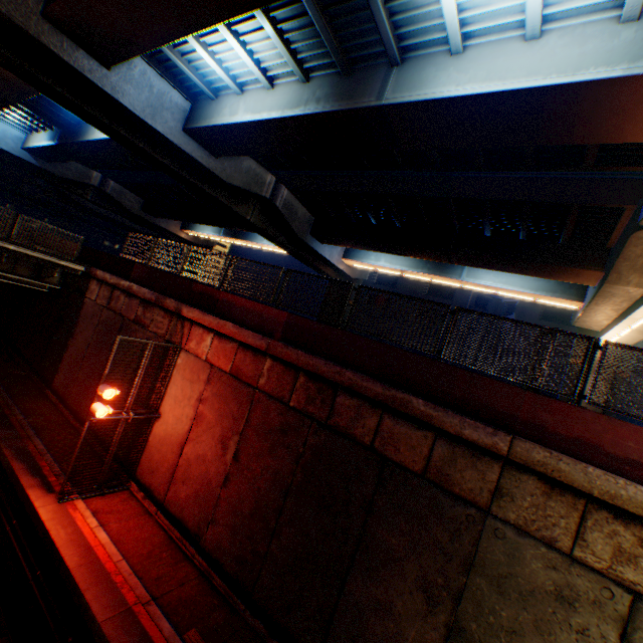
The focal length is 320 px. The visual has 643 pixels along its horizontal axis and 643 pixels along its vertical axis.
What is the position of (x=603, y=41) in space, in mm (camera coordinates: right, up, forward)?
(6047, 6004, 6898)

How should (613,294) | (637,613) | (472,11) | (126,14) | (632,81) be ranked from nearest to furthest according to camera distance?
(637,613)
(632,81)
(472,11)
(126,14)
(613,294)

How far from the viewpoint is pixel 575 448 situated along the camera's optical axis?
551 centimetres

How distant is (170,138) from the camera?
1491 cm

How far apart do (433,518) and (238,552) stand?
17.1 ft

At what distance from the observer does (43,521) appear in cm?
832

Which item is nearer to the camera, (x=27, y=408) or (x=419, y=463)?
(x=419, y=463)

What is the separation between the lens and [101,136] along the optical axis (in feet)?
66.5

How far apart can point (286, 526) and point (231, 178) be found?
56.0 ft

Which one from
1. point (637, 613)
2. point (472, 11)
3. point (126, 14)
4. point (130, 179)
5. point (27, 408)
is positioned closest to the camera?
point (637, 613)

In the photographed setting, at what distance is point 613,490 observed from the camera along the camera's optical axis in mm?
4902

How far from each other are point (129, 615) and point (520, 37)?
15861 mm

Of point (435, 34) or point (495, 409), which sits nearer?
point (495, 409)

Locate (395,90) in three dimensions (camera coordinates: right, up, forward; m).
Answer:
(2.16, 6.76, 9.42)

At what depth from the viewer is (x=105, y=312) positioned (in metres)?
14.3

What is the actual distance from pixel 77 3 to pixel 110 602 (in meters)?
16.1

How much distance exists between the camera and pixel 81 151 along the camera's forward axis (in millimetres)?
24109

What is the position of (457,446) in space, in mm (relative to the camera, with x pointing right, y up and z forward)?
(2640, -2426, 6234)

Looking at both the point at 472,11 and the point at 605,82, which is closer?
the point at 605,82

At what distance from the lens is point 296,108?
11.5 metres

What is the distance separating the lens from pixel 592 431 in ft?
17.9

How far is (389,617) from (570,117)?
11875mm

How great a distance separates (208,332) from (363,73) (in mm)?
9637
